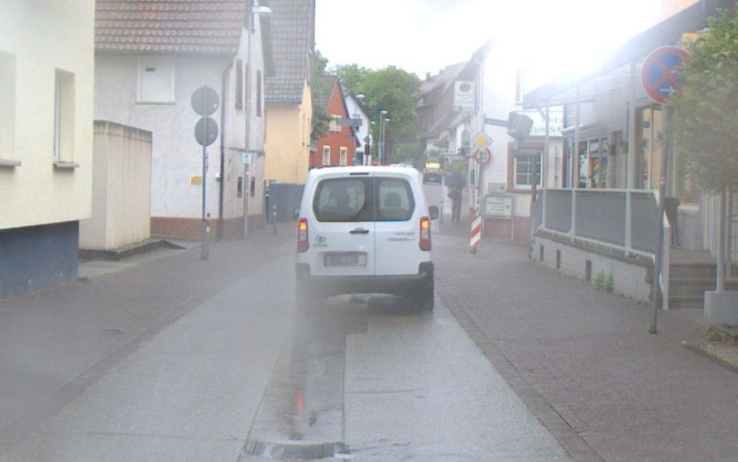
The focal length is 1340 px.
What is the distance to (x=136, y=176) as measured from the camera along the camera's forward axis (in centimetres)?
2956

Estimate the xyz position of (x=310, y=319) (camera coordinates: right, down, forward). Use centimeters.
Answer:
(-71, 102, 1630)

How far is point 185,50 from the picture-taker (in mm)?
37492

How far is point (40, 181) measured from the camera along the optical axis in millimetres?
17391

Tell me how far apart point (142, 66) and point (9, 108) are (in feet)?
72.6

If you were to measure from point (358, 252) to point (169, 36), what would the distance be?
908 inches

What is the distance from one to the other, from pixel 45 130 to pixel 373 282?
4.81 m

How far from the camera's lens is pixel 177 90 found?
38.0 metres

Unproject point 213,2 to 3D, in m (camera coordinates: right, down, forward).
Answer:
(-4.53, -6.30, 38.58)

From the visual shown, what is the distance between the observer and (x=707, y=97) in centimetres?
1310

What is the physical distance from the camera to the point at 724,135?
1283 centimetres

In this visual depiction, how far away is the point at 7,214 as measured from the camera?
15941mm

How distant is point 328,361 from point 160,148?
2254cm

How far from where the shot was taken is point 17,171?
53.3 ft

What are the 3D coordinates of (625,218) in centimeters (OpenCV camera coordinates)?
(379, -17, 1975)

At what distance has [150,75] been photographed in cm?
3809

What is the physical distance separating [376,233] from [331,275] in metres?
0.73
